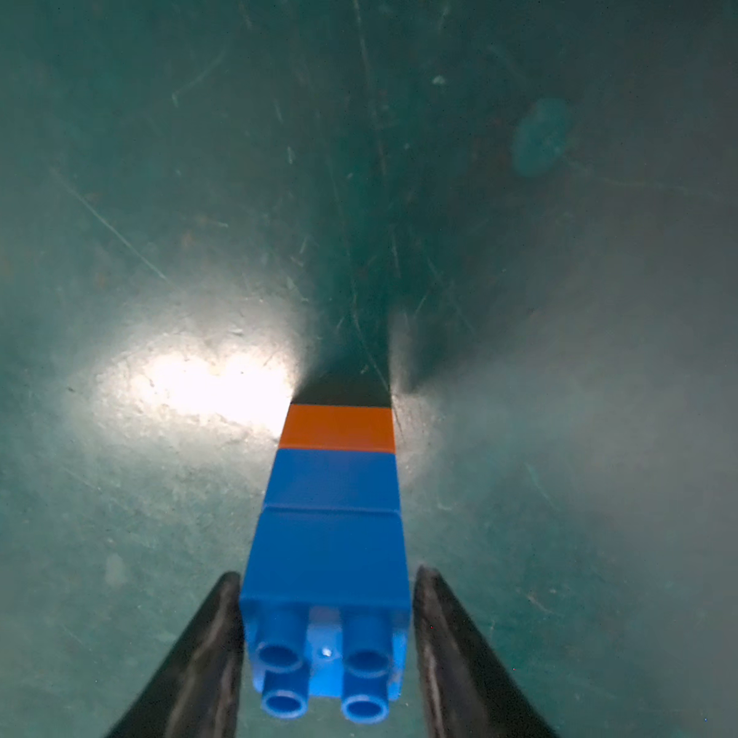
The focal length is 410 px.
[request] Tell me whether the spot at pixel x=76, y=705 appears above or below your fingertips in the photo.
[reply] Below.
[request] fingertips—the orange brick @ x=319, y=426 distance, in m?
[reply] 0.041 m.
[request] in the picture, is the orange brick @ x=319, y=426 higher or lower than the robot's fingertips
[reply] Higher.
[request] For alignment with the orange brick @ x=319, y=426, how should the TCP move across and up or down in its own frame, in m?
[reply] Right 0.001 m, up 0.022 m.
